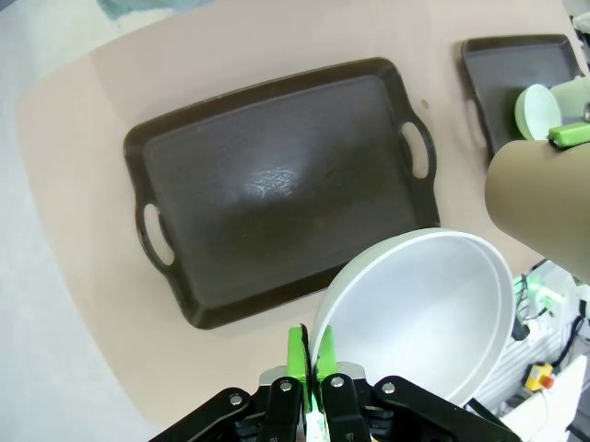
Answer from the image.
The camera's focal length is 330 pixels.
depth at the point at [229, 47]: 16 in
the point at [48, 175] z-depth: 15 in
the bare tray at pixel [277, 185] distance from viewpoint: 18 in
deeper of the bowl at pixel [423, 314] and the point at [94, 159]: the point at [94, 159]
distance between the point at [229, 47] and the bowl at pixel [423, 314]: 16 in
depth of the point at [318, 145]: 18 in
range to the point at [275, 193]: 18 in
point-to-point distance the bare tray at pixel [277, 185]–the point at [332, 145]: 4 in
